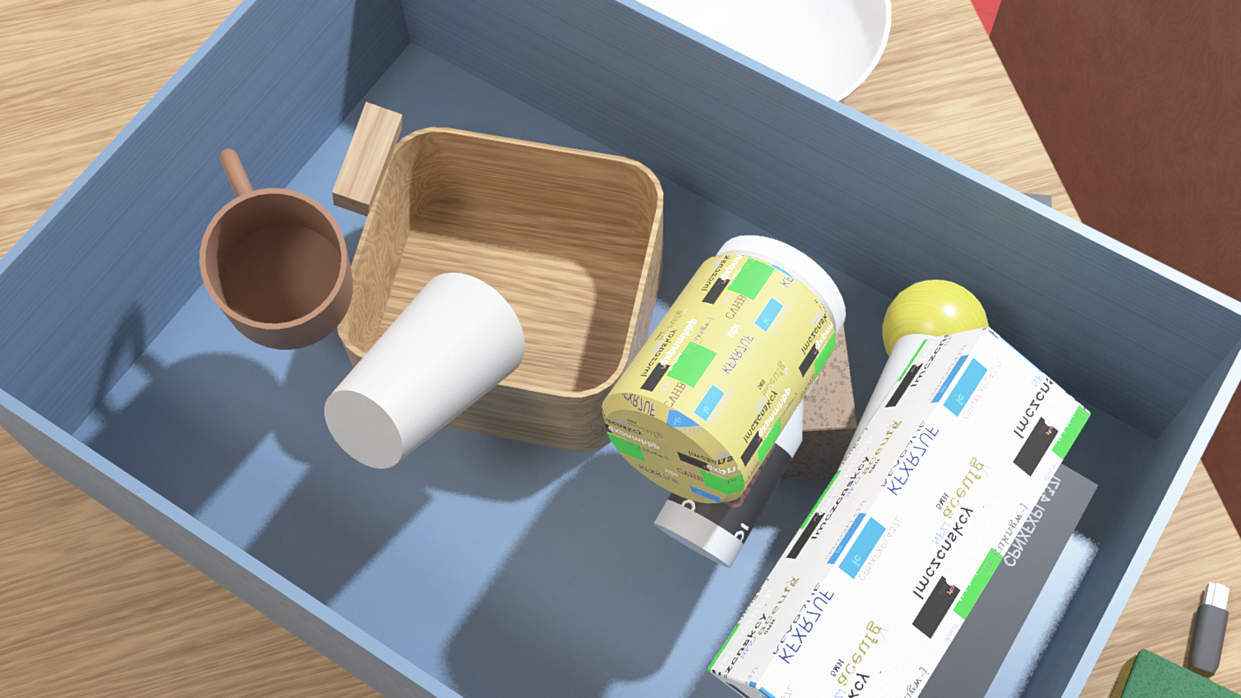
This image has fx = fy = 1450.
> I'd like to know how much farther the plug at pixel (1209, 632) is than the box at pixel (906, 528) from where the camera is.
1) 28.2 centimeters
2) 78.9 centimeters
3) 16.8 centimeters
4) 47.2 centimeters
3
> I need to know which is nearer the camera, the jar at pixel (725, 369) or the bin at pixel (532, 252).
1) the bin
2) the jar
2
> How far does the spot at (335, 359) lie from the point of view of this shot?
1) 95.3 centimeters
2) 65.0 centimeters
1
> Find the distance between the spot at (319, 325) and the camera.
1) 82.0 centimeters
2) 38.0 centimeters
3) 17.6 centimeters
1
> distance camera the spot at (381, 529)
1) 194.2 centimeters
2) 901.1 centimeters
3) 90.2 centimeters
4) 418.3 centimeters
3
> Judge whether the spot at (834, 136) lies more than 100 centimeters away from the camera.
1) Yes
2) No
2
